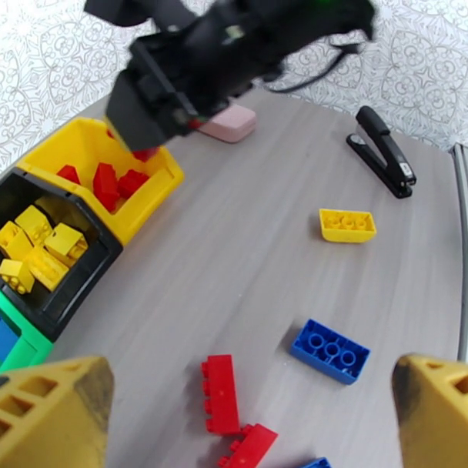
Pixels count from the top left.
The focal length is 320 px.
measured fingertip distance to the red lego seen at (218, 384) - 15 cm
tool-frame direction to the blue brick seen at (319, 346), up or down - down
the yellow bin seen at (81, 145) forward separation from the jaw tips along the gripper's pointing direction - 35 cm
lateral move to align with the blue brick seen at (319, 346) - 6 cm to the right
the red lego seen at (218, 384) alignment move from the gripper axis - 2 cm to the left / 12 cm down
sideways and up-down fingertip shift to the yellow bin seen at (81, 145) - 23 cm to the left / 0 cm up
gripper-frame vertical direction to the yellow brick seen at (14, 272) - down
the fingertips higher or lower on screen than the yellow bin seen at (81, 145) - lower
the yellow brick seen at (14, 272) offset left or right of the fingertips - 24 cm to the left
